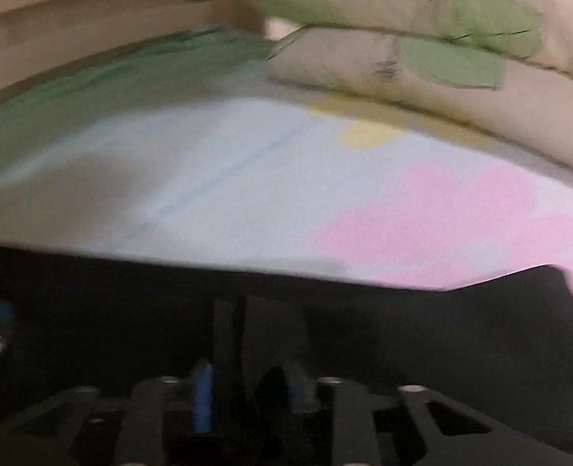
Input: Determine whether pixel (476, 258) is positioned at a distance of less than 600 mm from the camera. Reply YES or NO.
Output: YES
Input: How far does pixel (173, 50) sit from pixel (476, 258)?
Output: about 837 mm
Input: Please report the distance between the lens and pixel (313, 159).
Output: about 357 mm
